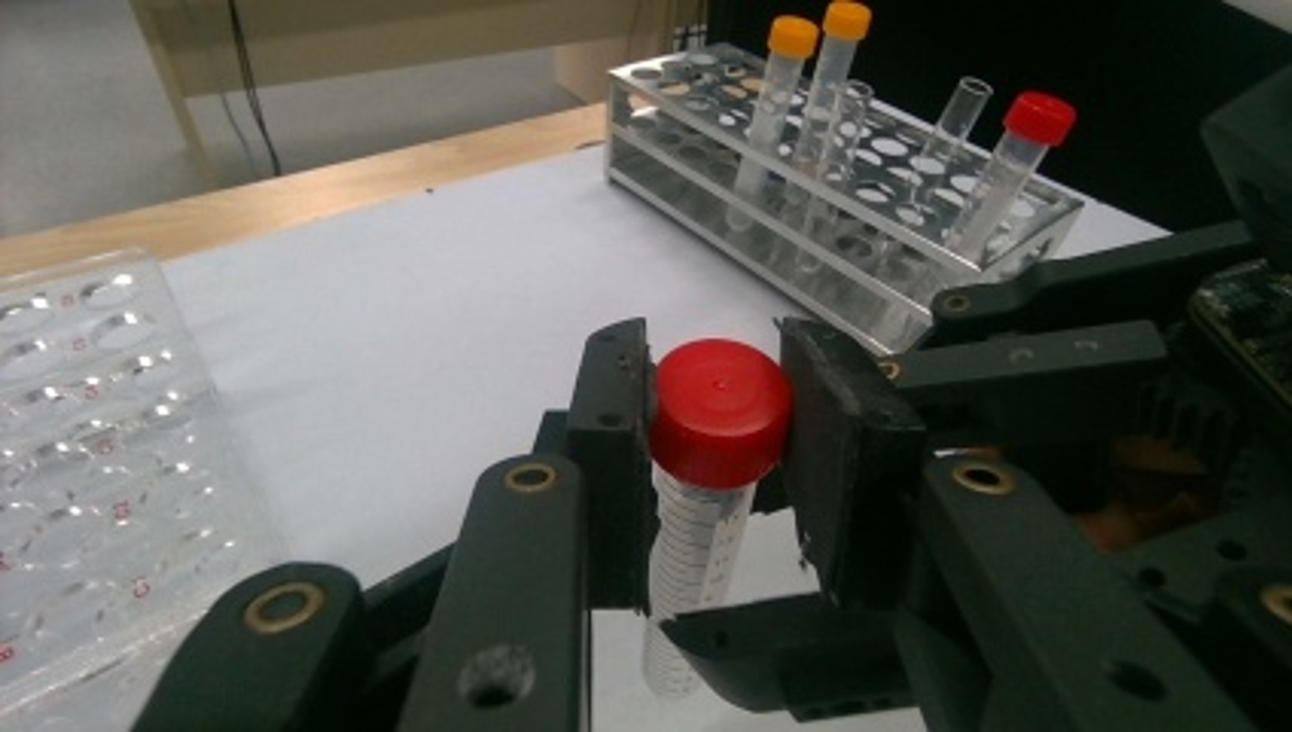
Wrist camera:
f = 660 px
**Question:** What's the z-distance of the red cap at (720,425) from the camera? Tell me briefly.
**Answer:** Looking through the camera, the red cap at (720,425) is about 7.9cm away.

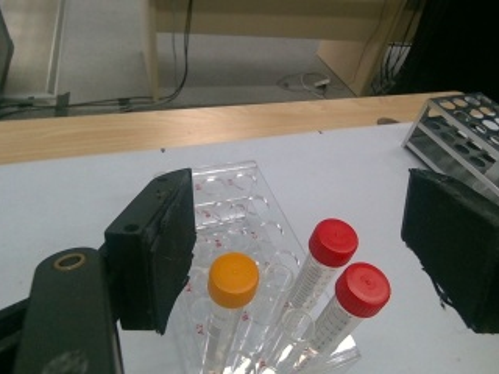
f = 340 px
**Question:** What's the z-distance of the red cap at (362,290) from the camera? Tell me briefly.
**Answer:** Looking through the camera, the red cap at (362,290) is about 13.8cm away.

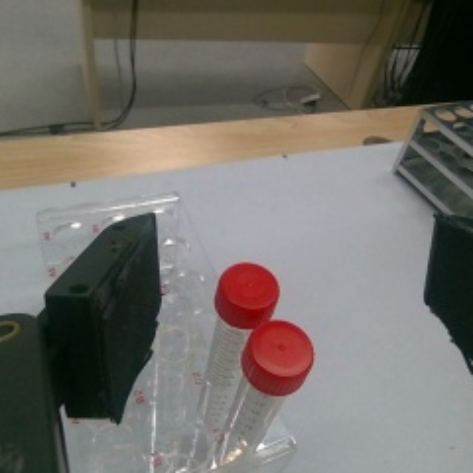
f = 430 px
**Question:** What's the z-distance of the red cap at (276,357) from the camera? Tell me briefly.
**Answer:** Looking through the camera, the red cap at (276,357) is about 12.7cm away.

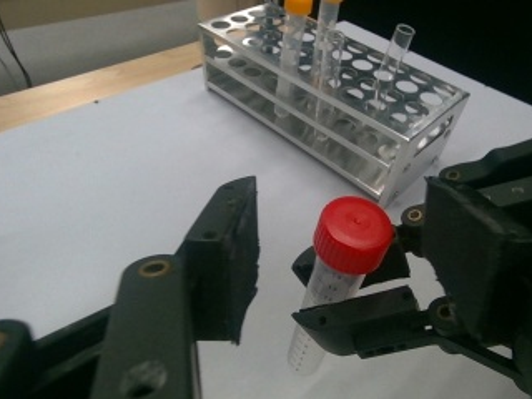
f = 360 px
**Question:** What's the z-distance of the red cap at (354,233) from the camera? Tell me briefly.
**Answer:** Looking through the camera, the red cap at (354,233) is about 9.8cm away.

